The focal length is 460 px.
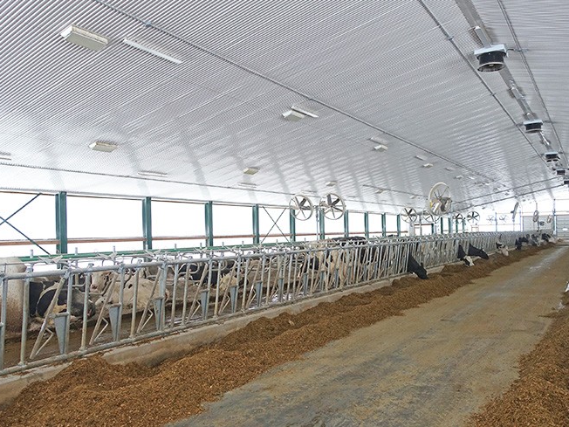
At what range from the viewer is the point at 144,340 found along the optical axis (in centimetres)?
583

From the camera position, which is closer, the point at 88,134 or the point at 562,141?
the point at 88,134

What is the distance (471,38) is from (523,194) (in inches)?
1331

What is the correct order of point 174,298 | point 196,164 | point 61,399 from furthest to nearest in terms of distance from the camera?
point 196,164 → point 174,298 → point 61,399

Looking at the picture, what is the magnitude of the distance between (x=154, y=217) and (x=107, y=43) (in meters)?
14.2

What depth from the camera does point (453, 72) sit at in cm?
1016

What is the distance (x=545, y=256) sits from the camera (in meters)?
23.5

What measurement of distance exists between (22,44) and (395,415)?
6.55 metres

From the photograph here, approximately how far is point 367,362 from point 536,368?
5.83ft

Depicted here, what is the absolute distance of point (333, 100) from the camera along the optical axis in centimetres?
1068

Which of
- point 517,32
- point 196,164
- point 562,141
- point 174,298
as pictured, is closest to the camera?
point 174,298

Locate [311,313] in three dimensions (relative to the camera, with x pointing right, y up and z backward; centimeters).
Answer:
(48, -174, -799)

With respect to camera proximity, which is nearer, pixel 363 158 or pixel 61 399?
pixel 61 399

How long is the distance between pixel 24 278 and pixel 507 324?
6.69 metres

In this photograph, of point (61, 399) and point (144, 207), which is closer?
point (61, 399)

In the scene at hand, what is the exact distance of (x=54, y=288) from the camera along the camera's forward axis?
702cm

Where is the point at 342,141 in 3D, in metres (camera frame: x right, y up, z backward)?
(1.85, 2.27, -14.47)

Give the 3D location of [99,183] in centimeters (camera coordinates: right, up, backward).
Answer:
(-623, 100, -1572)

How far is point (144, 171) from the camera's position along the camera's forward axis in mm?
14671

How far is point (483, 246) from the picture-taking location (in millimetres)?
21397

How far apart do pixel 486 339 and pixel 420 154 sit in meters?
12.8

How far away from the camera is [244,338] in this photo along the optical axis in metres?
6.43

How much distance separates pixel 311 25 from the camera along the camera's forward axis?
7043 mm
